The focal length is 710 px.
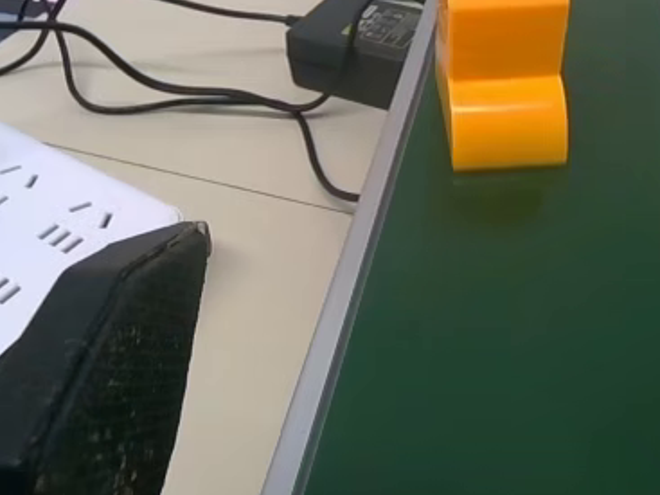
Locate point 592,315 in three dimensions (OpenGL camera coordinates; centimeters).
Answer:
(6.1, -1.6, -16.2)

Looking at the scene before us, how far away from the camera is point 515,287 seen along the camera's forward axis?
0.17m

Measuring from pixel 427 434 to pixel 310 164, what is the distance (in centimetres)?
19.5

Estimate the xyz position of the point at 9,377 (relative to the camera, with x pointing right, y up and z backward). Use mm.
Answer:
(-28, -11, -67)

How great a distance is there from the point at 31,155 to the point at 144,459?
26.3 centimetres

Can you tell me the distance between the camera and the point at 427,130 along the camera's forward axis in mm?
220

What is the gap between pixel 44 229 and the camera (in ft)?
0.91

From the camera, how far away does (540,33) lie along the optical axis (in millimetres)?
186

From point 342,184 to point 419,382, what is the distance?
0.549 feet

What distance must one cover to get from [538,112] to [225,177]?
169 mm

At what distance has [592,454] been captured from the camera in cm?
13.9

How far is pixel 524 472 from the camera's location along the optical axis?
0.14 metres

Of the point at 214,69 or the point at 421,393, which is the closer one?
the point at 421,393

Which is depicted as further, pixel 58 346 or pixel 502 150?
pixel 502 150

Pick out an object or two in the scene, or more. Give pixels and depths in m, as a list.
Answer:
- block (502,27): 0.187 m
- dark green conveyor (558,339): 0.160 m

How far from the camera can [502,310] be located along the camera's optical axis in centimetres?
16.8

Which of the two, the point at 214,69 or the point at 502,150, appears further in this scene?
the point at 214,69

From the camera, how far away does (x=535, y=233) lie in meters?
0.18
